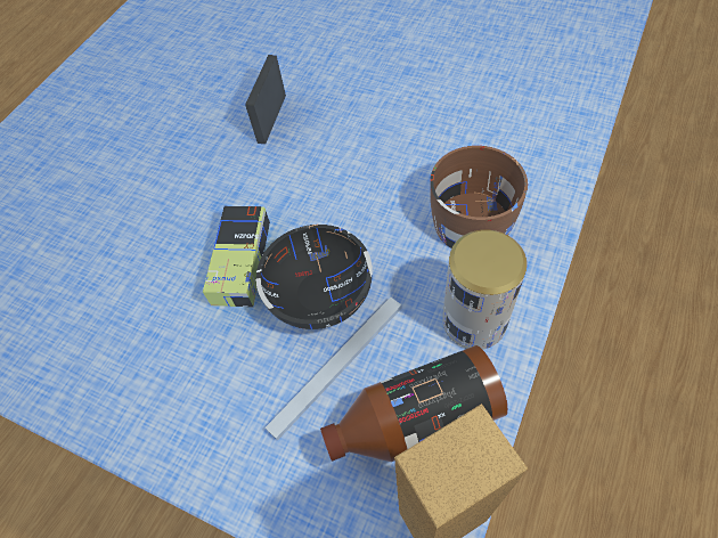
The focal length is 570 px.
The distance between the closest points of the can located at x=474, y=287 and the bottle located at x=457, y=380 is 0.013 m.
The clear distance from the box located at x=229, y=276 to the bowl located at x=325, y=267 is 0.011 m.
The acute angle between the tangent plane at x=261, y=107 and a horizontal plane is 90 degrees.
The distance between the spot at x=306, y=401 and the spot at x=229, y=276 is 0.157 m.
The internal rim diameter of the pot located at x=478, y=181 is 0.094 m.
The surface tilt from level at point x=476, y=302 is 90 degrees.
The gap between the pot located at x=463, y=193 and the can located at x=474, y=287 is 0.043 m.
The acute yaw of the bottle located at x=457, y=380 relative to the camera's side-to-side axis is 20 degrees.
